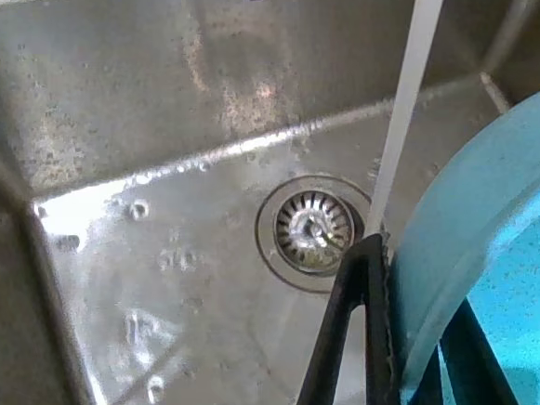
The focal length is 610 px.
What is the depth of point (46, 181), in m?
0.501
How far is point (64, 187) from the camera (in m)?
0.517
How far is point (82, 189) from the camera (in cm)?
52.9
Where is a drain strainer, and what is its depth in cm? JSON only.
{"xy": [307, 222], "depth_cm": 55.8}
